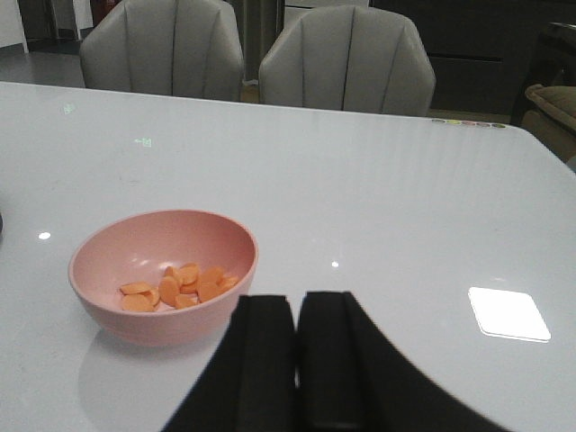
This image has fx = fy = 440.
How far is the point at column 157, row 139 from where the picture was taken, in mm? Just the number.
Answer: 702
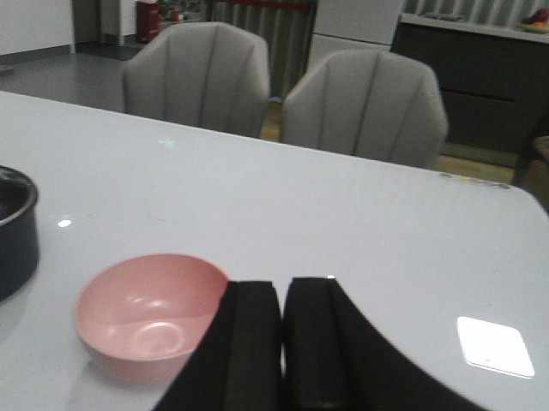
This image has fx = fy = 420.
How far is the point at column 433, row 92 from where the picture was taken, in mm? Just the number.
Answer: 1202
